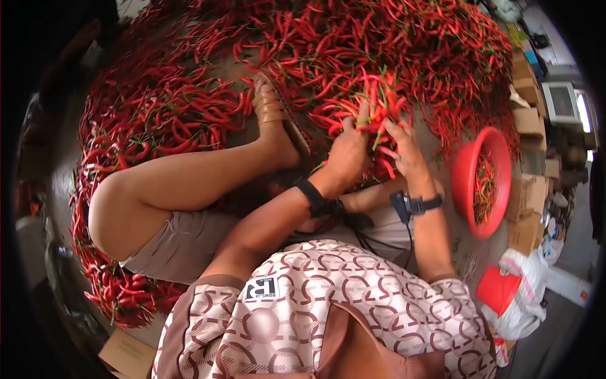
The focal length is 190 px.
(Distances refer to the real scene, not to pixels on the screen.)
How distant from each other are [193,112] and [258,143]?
189 millimetres

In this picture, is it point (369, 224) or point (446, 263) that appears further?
point (369, 224)

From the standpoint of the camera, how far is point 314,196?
0.313 meters

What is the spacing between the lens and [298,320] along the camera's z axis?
0.158 m

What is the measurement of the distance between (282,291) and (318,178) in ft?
0.648

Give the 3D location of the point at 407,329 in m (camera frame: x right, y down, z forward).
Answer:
(0.099, 0.137, 0.145)

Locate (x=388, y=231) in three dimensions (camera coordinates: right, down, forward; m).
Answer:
(0.190, 0.089, 0.441)

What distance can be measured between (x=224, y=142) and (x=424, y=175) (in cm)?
44.6

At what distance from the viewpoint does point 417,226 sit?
1.109 feet

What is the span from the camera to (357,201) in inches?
18.96

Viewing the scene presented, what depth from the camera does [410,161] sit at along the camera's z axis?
30.7cm

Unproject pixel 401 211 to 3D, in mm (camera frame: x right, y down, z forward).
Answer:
(194, 34, 379)

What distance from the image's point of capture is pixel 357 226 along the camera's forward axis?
0.438m

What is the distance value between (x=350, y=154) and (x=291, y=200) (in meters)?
0.127

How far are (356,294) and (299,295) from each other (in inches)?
2.55

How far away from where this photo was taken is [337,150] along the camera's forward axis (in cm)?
34.7

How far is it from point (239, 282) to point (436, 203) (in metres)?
0.356

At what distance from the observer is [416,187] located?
32.4cm

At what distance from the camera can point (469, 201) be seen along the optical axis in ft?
1.627
